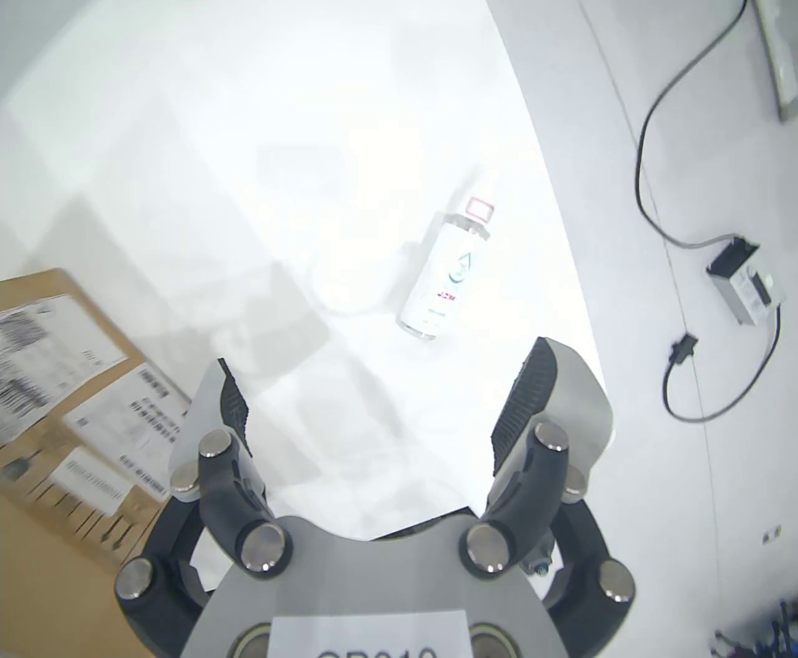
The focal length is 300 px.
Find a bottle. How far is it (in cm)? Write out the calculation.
Location: (448, 274)
Endpoints: (416, 336), (480, 200)
Apparent span = sqrt((480 - 416)^2 + (336 - 200)^2) = 150 px
Real span ≈ 11.3 cm
Depth = focal length * real span / apparent span = 300 * 11.3 / 150 = 22.6 cm
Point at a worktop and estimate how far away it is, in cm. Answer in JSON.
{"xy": [313, 154], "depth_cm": 23.1}
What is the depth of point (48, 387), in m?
0.185
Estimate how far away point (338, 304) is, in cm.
27.8
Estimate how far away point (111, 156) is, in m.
0.228
